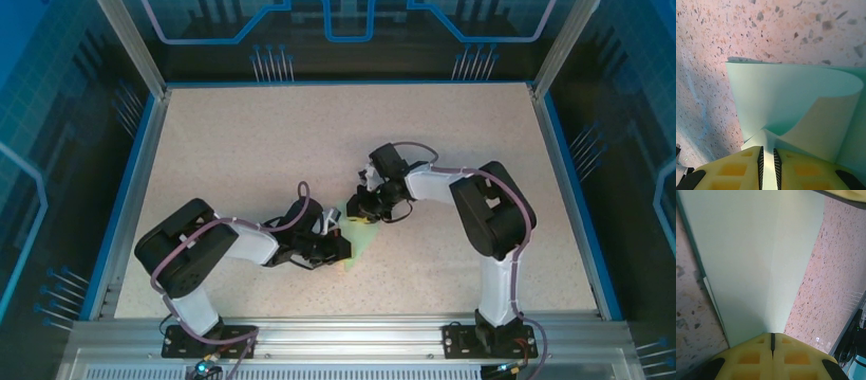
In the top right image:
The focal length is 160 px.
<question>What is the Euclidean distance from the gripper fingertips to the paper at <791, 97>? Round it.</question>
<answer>4 centimeters.</answer>
